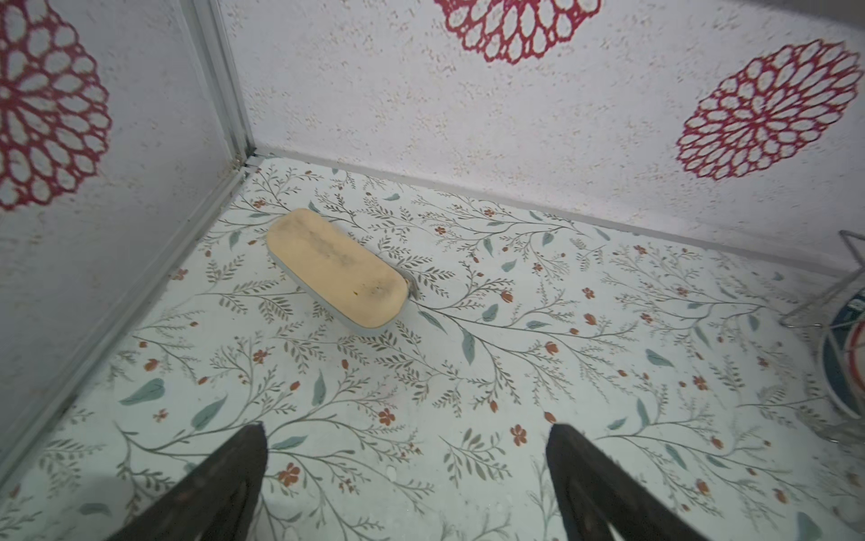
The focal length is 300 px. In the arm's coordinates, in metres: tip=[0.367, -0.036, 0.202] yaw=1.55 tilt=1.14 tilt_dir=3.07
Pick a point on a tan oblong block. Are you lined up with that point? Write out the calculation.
Tan oblong block: at (337, 269)
Where the gripper would land if lowered vertically: (374, 496)
Offset right in the image ≈ -0.053 m
Offset up in the image ≈ 0.183 m
Image right, in the arm's axes = (cos(yaw), sin(yaw)) = (cos(1.55), sin(1.55)) = (0.021, 1.000)
Image up, in the arm's axes = (-sin(yaw), cos(yaw)) = (-1.000, 0.021)
Move = offset right × image right + offset up × image up = -0.053 × (0.021, 1.000) + 0.183 × (-1.000, 0.021) = (-0.184, -0.049) m
New position = tip + move = (0.367, -0.036) + (-0.184, -0.049) = (0.183, -0.085) m
Distance to move = √((-0.184)² + (-0.049)²) = 0.190 m
Lined up (within 0.02 m)? 0.190 ≥ 0.02, so no
